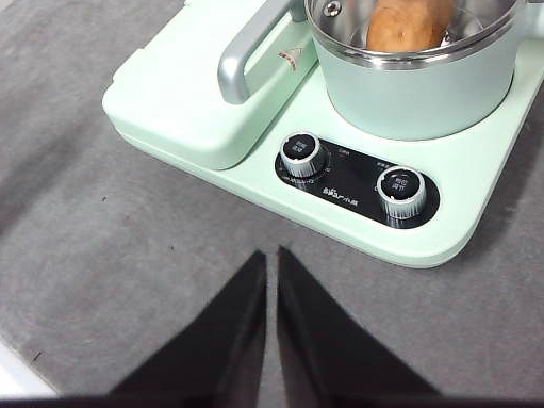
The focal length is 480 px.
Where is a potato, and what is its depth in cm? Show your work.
Pixel: (411, 18)
Opposite edges: (372, 16), (452, 9)
Apparent size = sqrt((452 - 372)^2 + (16 - 9)^2) = 80 px
Real size ≈ 5.8 cm
Distance = focal length * real size / apparent size = 480 * 5.8 / 80 = 34.8 cm
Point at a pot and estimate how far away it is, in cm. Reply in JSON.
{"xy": [425, 94], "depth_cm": 33.6}
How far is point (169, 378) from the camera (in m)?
0.07
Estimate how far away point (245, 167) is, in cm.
41.0
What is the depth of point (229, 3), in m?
0.50
